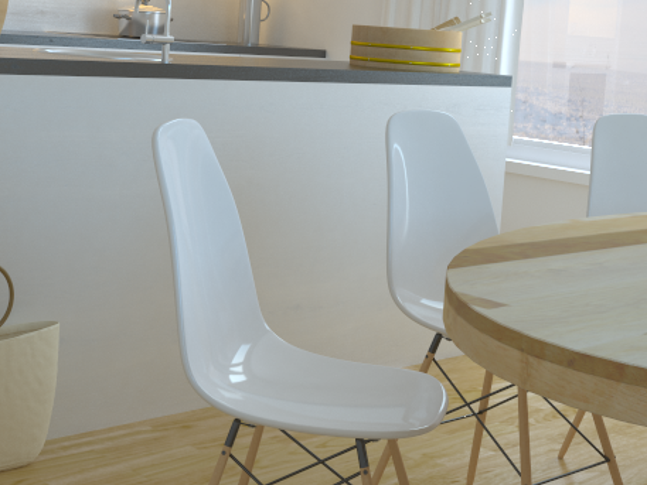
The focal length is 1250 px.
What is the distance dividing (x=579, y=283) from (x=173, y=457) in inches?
58.8

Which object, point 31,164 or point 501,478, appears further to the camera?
point 501,478

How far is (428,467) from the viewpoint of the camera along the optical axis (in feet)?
10.8

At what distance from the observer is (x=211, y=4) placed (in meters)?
6.47

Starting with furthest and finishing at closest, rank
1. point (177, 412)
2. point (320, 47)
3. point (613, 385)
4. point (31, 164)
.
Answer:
point (320, 47), point (177, 412), point (31, 164), point (613, 385)

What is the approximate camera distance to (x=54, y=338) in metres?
2.98

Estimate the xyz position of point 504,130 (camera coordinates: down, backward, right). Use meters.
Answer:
(-0.39, -4.39, 0.62)

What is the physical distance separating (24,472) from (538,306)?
5.24ft

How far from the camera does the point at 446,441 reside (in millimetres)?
3501

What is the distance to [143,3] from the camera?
233 inches

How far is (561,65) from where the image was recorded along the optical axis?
553 centimetres

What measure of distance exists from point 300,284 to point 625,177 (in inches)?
37.9

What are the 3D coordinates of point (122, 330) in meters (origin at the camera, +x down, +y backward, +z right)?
(0.23, -3.28, -0.52)

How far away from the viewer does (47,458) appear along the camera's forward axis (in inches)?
120

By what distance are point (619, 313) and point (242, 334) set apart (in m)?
0.78

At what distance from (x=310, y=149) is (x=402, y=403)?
1.61 metres

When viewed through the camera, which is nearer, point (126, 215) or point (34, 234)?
point (34, 234)

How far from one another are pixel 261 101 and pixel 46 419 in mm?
1075

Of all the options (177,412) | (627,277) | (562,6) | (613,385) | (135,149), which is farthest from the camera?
(562,6)

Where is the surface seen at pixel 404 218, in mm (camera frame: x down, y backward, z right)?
(-56, -2838, 176)

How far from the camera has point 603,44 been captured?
17.7 ft

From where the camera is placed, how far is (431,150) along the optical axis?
2.95 metres

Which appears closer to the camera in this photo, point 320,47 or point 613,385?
point 613,385
